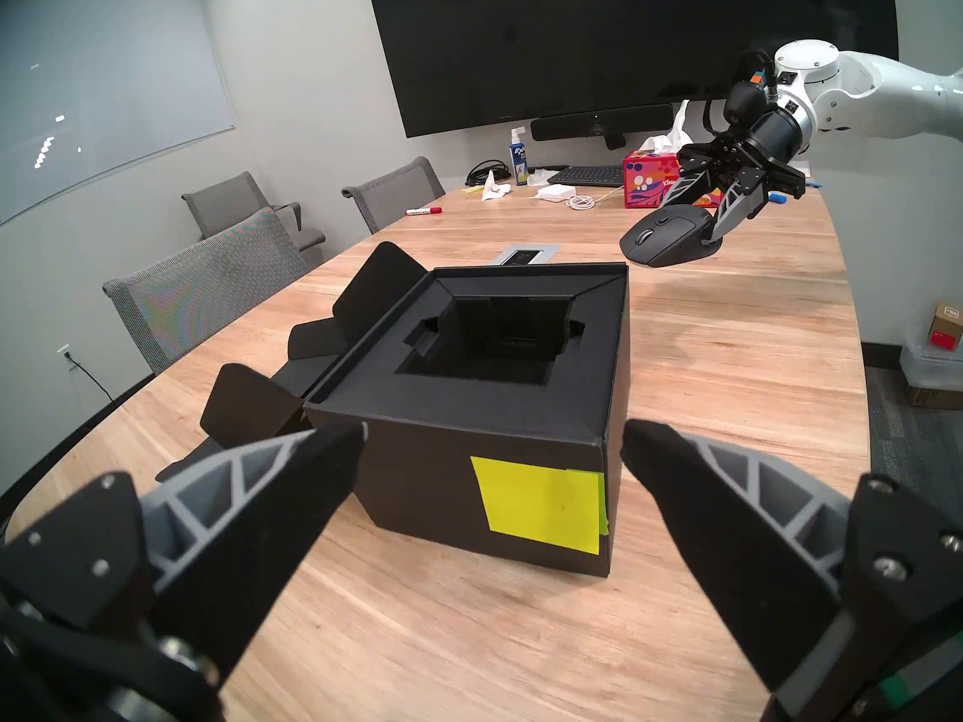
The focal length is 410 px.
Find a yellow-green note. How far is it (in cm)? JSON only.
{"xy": [541, 503], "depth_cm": 24.6}
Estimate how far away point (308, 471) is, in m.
0.083
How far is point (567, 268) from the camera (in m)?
0.395
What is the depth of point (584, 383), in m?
0.262
